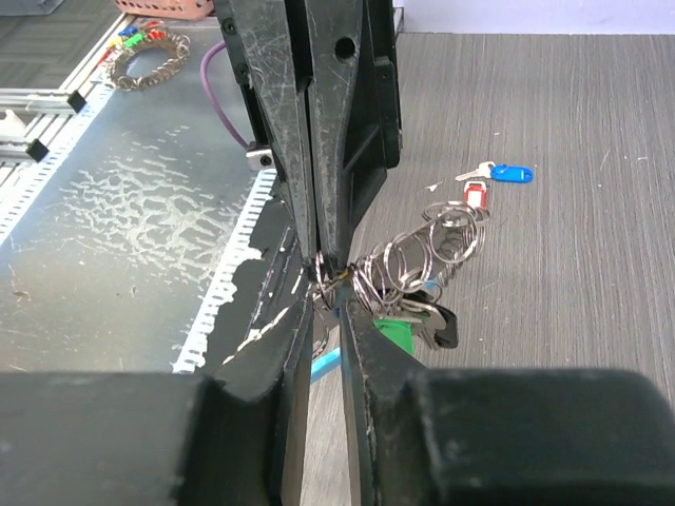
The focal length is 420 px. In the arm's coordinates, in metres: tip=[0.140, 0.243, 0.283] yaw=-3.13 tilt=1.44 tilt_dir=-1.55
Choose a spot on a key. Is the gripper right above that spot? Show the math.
Key: at (483, 171)
Where the gripper would land: (325, 307)
Gap right in the picture ~ 0.162 m
Gap up in the picture ~ 0.297 m
Picture right, in the arm's axes = (cos(yaw), sin(yaw)) = (cos(-3.13), sin(-3.13)) = (-1.000, -0.012)
Picture up, in the arm's axes = (-sin(yaw), cos(yaw)) = (0.012, -1.000)
Move = gap right * picture right + gap up * picture up = 0.162 * (-1.000, -0.012) + 0.297 * (0.012, -1.000) = (-0.158, -0.299) m
Goal = tip + move = (0.140, 0.243) + (-0.158, -0.299) = (-0.018, -0.056) m
Distance to move = sqrt((-0.158)**2 + (-0.299)**2) = 0.338 m
Lined up (within 0.02 m)? 0.338 >= 0.02, so no
